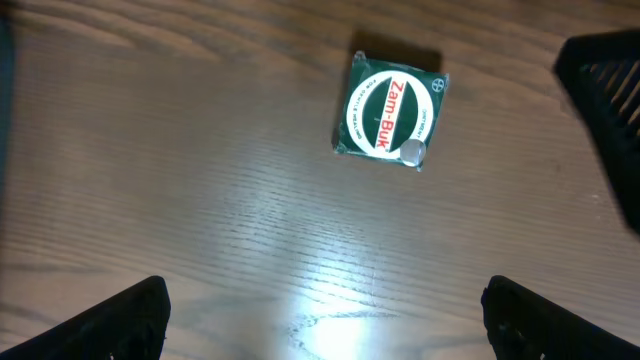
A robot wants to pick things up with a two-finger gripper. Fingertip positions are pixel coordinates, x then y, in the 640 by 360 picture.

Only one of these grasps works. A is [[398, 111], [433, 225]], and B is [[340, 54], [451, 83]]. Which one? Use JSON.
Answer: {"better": "B", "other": "finger_hits_object"}

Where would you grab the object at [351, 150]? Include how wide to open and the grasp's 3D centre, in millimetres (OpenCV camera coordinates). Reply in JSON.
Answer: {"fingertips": [[327, 99], [442, 126]], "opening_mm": 82, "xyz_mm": [43, -47, 225]}

